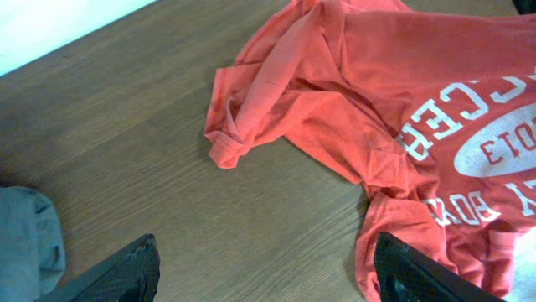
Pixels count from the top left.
If the photo were rotated 180 degrees, which side would the T-shirt at pixel [394, 88] end up on, right or left? Format: JSON
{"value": "left"}
From which side should air be blown at the T-shirt at pixel [394, 88] to move it away from the photo's middle, left or right? Format: JSON
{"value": "left"}
